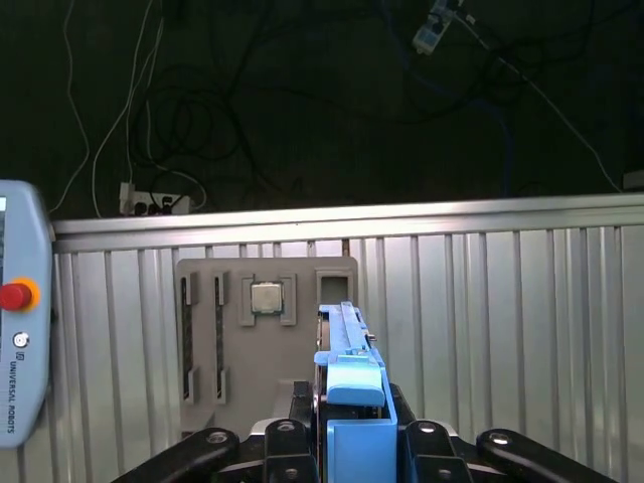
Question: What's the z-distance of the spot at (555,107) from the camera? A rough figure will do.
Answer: 130 cm

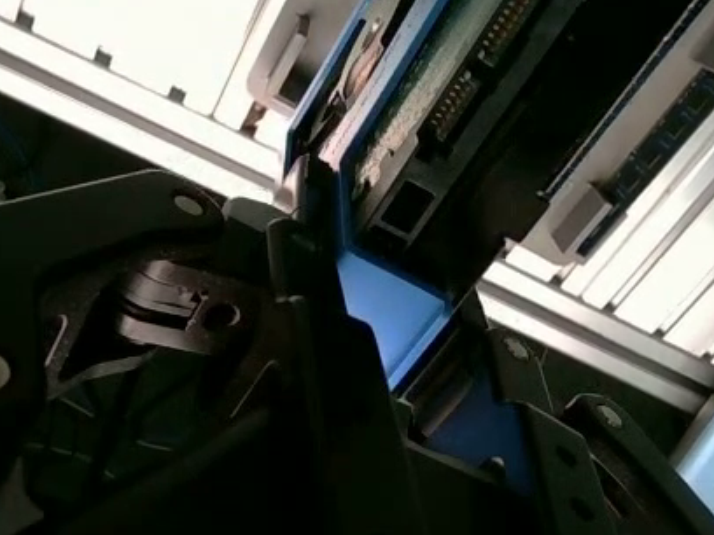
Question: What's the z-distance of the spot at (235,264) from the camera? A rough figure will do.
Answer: 11 cm

